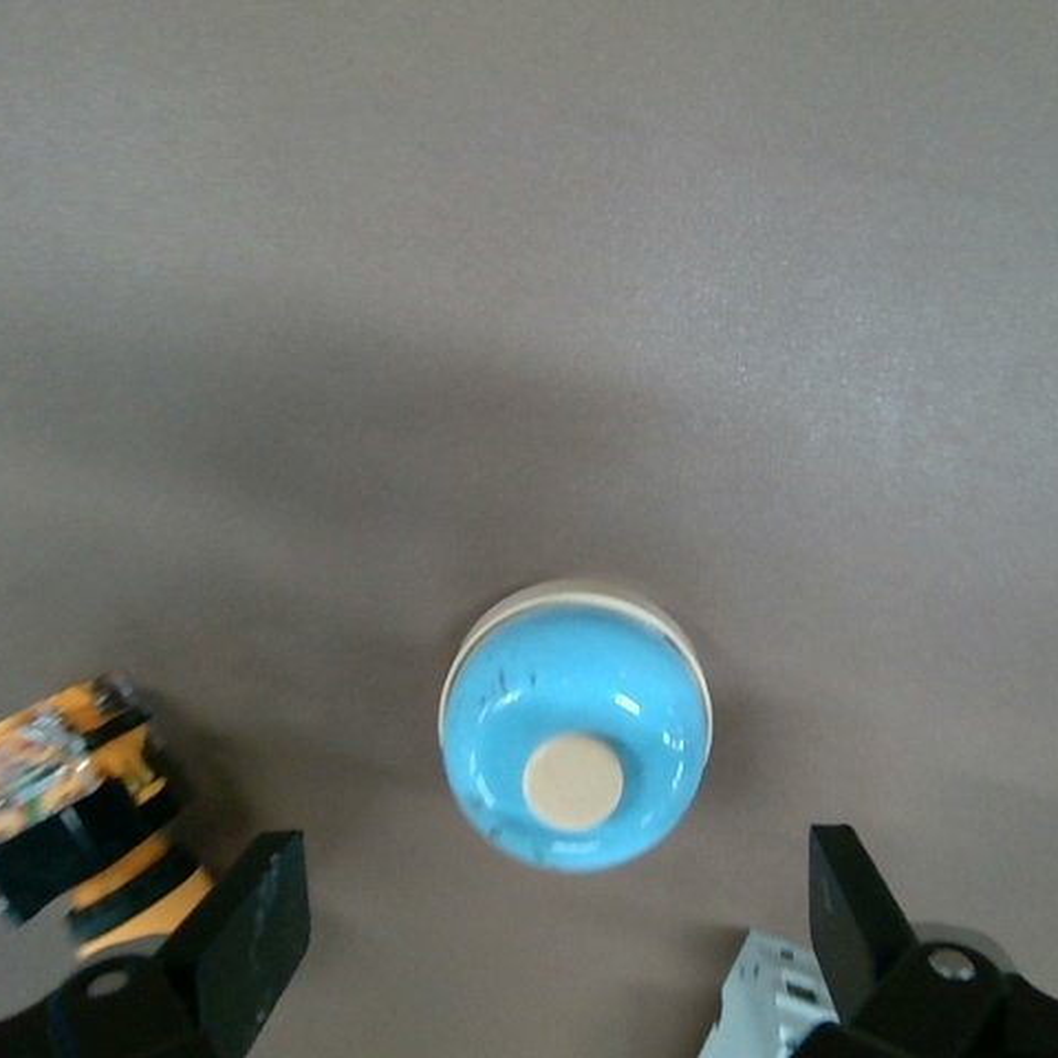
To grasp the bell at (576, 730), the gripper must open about 0.06 m.
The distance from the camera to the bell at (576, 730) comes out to 0.17 m.
